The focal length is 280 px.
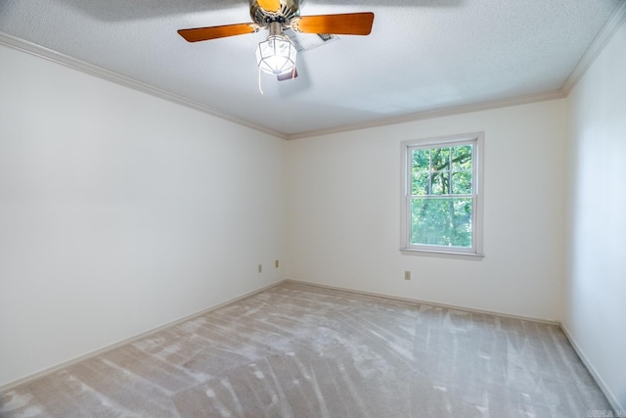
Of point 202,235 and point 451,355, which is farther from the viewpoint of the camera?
point 202,235

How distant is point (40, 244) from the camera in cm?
210

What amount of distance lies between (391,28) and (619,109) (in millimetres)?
1555

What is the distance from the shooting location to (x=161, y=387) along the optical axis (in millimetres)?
1961

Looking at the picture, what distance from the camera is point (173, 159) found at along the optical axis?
303 centimetres

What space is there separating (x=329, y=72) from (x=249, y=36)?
806mm

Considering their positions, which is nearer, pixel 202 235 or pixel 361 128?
pixel 202 235

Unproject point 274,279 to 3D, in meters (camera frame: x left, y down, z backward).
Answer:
(0.63, 1.15, -4.48)

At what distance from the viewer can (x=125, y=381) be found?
203 centimetres

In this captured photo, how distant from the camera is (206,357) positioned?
7.66 ft

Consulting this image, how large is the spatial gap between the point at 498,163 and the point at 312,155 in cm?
254

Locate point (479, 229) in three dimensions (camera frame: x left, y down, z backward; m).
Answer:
(-2.00, 0.25, -3.31)

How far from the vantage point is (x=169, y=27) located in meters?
1.86

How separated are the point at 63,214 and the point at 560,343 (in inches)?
176

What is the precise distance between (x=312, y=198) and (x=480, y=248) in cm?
244

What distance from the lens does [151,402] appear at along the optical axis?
5.93 ft

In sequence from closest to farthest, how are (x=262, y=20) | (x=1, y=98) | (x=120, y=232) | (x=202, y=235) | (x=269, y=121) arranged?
1. (x=262, y=20)
2. (x=1, y=98)
3. (x=120, y=232)
4. (x=202, y=235)
5. (x=269, y=121)

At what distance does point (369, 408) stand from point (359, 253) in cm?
244

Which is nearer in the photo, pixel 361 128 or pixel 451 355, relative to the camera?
pixel 451 355

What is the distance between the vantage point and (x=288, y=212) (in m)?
4.74

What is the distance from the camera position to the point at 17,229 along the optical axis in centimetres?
199

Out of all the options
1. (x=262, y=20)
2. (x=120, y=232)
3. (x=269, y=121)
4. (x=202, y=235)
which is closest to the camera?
(x=262, y=20)

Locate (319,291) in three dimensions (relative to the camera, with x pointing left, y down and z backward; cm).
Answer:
(-10, 125, -419)
